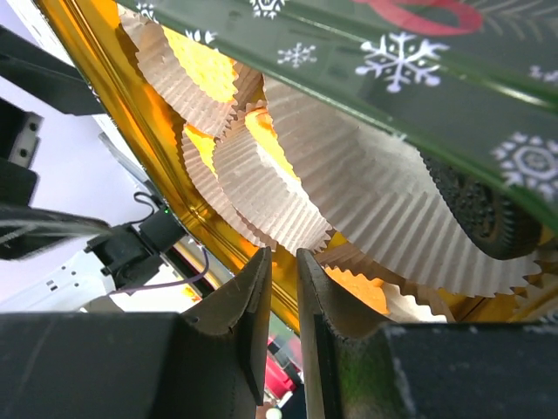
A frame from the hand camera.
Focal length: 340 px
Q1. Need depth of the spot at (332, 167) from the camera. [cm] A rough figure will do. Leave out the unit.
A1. 11

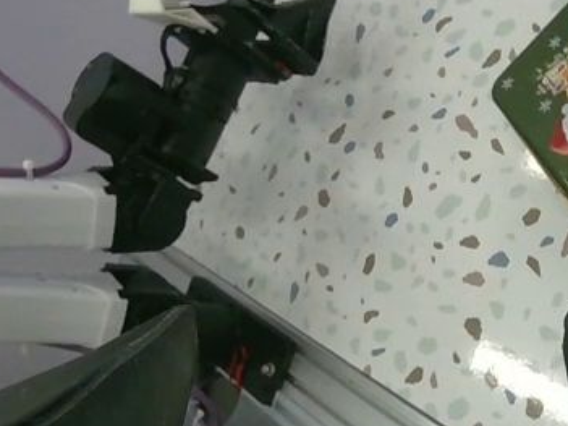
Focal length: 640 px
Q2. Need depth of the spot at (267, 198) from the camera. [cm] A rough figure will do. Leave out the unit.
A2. 72

